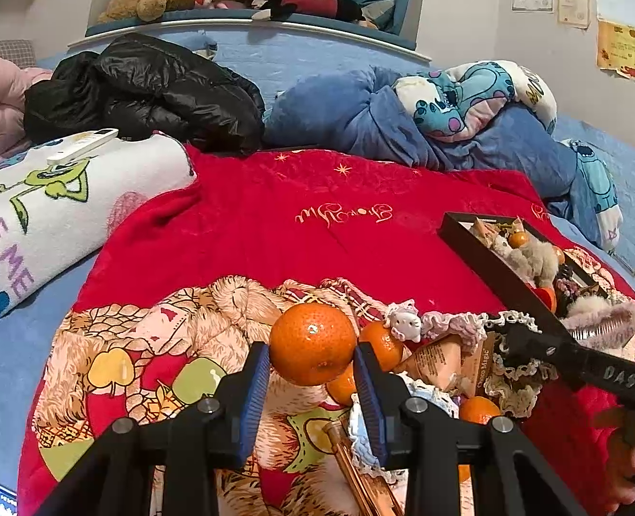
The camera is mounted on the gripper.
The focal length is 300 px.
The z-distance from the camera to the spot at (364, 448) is 13.7cm.
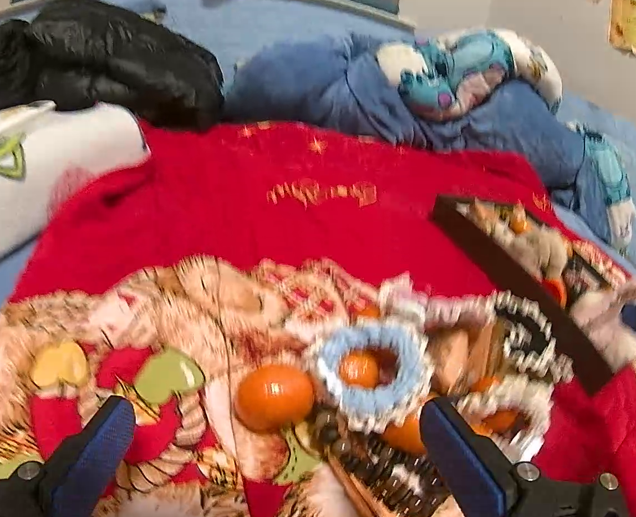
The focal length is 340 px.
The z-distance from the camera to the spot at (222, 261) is 26.3cm.
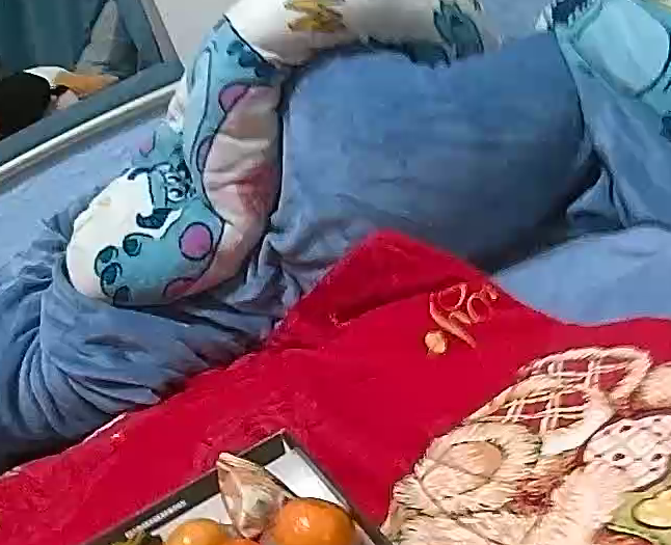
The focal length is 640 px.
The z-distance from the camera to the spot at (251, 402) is 54.4cm.
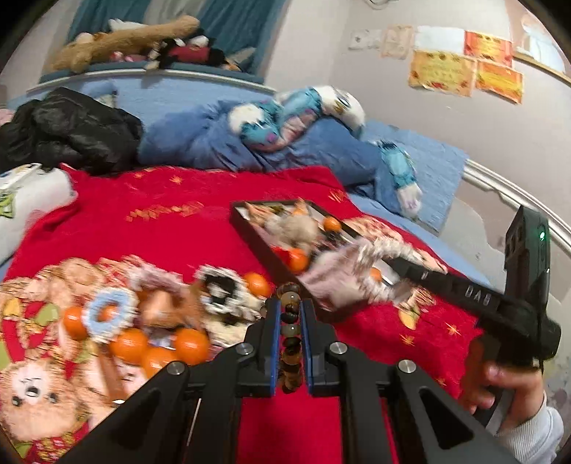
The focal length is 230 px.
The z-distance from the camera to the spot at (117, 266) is 25.7cm.
